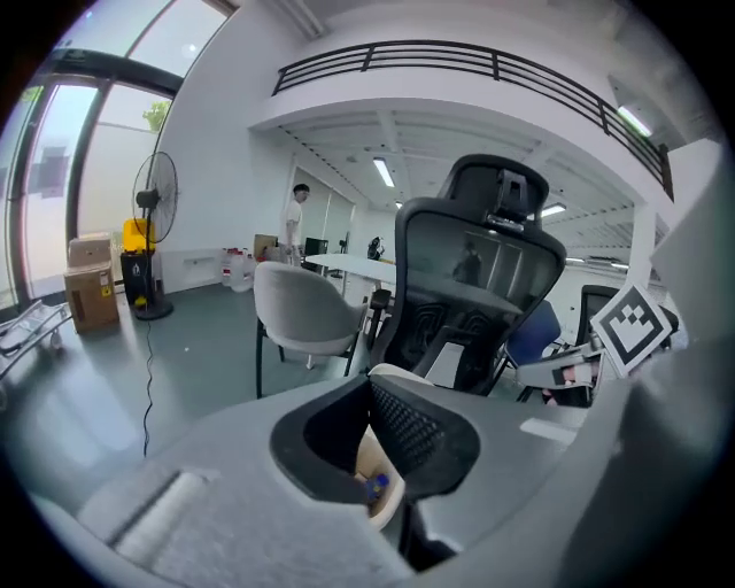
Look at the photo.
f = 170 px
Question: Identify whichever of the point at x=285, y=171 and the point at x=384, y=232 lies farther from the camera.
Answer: My answer is the point at x=384, y=232.

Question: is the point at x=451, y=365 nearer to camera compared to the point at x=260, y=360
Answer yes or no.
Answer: yes

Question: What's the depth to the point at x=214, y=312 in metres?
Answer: 1.41 m, roughly.

